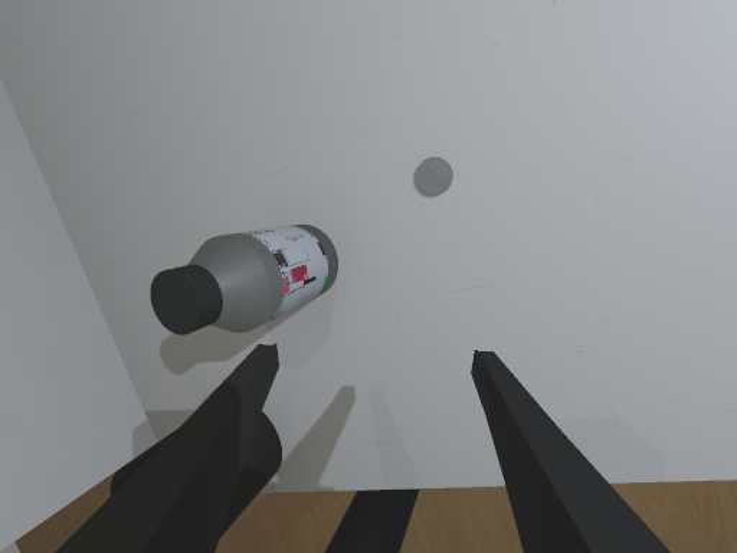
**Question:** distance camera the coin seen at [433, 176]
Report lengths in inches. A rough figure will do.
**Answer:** 8 inches

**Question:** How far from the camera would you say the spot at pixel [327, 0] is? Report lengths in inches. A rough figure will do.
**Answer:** 8 inches

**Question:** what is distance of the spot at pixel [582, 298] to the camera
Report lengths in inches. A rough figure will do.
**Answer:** 8 inches

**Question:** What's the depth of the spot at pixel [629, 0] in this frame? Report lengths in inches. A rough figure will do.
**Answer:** 6 inches

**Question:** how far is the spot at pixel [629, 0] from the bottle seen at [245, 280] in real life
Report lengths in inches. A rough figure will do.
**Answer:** 9 inches

